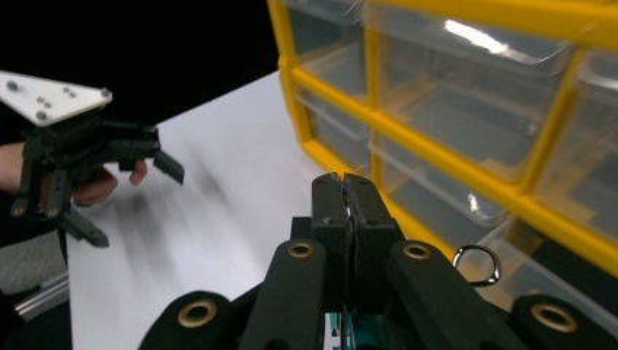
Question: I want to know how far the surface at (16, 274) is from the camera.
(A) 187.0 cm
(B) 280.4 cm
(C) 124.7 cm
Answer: (C) 124.7 cm

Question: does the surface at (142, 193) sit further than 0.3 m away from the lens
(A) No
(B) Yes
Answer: (B) Yes

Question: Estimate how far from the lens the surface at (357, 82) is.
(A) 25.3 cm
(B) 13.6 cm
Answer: (A) 25.3 cm

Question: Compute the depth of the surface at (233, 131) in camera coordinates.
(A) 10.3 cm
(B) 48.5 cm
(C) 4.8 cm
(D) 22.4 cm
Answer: (B) 48.5 cm

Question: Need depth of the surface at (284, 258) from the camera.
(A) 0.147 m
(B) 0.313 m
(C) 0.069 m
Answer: (C) 0.069 m

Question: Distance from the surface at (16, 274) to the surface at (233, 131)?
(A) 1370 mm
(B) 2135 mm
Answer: (A) 1370 mm

